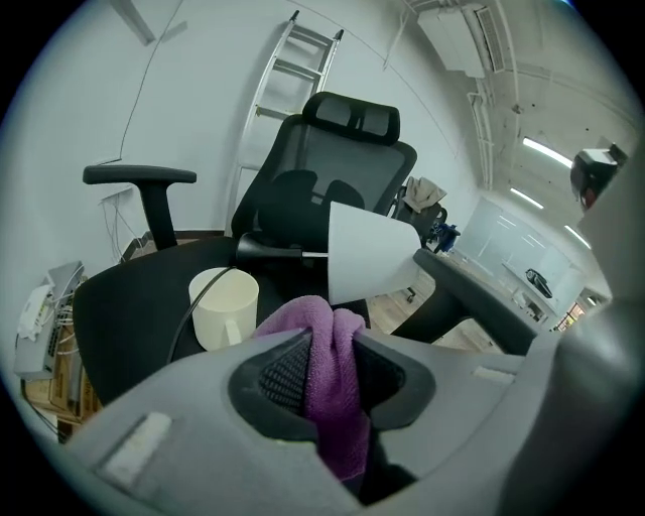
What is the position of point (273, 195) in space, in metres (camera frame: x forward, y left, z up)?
(0.427, 0.156, 0.173)

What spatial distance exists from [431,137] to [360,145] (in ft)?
7.666

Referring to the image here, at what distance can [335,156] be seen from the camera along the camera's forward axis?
449 mm

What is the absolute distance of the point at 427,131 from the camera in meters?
1.570

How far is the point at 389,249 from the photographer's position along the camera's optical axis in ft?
0.757

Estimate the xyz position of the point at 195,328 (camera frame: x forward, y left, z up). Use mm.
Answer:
(144, 163, -95)

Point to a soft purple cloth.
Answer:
[301, 314]

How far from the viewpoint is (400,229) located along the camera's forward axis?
0.253 m

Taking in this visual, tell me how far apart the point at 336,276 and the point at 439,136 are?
3036 mm

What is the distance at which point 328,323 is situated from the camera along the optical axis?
10.1cm

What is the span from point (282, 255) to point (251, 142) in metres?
1.020

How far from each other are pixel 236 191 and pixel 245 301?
864mm

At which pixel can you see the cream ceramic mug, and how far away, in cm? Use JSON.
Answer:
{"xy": [224, 306], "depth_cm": 13.9}

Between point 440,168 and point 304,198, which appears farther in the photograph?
point 440,168

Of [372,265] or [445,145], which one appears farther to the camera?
[445,145]

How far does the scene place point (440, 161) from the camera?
2.069 meters

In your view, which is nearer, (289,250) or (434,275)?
(434,275)

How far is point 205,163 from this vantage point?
2.568 feet

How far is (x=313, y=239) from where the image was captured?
0.423m
